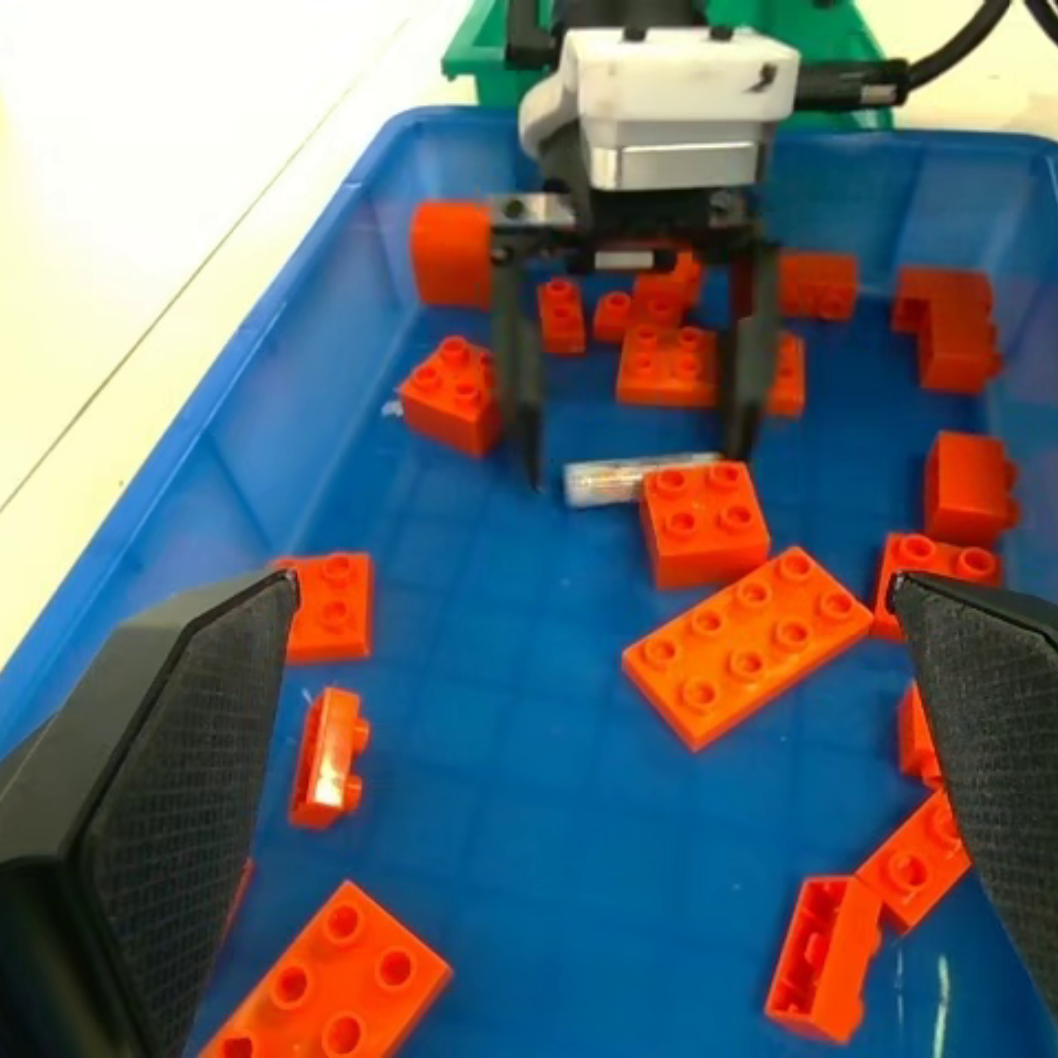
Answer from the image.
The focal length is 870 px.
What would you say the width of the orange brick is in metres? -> 0.032
